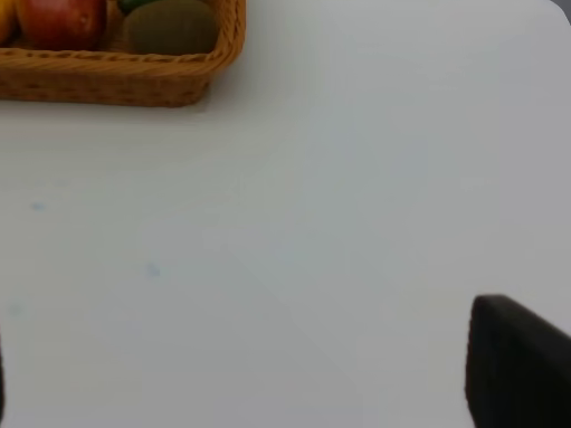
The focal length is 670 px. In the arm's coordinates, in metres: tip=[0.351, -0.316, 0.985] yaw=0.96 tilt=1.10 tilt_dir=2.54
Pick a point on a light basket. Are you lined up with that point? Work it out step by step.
Light basket: pixel (57, 76)
Going straight down, the gripper lands: below the picture
Gap right in the picture ~ -0.125 m
Gap up in the picture ~ 0.331 m
Picture right, in the arm's axes = (cos(yaw), sin(yaw)) = (cos(0.96), sin(0.96)) = (0.574, 0.819)
Picture up, in the arm's axes = (-sin(yaw), cos(yaw)) = (-0.819, 0.574)
Move = gap right * picture right + gap up * picture up = -0.125 * (0.574, 0.819) + 0.331 * (-0.819, 0.574) = (-0.343, 0.088) m
New position = tip + move = (0.351, -0.316) + (-0.343, 0.088) = (0.008, -0.228) m
Length of the move = sqrt((-0.343)**2 + 0.088**2) = 0.354 m
Lined up (within 0.02 m)? 0.354 >= 0.02, so no
